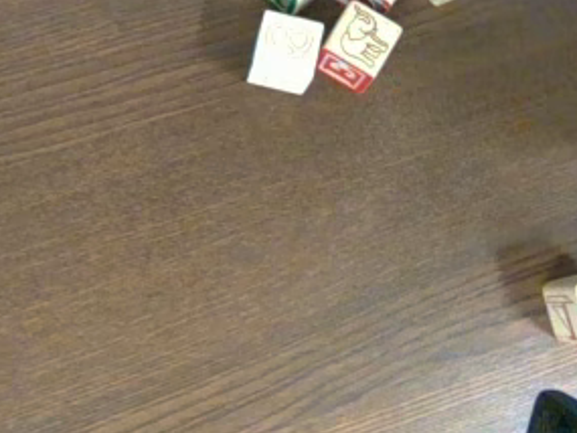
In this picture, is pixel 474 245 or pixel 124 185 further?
pixel 474 245

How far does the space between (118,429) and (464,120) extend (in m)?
0.243

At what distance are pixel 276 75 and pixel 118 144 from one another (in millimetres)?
89

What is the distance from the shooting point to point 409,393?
34.6 centimetres

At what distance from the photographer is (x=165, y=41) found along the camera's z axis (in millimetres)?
347

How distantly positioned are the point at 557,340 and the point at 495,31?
0.170 metres

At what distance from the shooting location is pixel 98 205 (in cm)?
33.2

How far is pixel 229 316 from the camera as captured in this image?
33.6 centimetres

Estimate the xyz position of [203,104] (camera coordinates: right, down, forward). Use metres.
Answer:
(-0.046, -0.060, 0.347)

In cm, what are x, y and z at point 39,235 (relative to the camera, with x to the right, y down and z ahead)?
(-12.8, 1.0, 32.5)

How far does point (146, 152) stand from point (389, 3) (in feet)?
0.476

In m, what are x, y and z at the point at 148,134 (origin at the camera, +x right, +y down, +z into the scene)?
(-0.074, -0.043, 0.340)

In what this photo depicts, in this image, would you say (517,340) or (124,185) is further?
(517,340)

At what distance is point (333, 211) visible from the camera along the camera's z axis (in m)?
0.351

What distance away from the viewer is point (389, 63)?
366 millimetres

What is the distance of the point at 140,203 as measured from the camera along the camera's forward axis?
0.335m

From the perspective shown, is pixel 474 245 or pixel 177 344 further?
pixel 474 245

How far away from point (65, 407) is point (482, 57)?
0.289 meters

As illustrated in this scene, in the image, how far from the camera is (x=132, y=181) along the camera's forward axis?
0.336 meters

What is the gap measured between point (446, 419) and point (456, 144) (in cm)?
14.4

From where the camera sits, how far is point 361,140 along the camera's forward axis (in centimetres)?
35.8
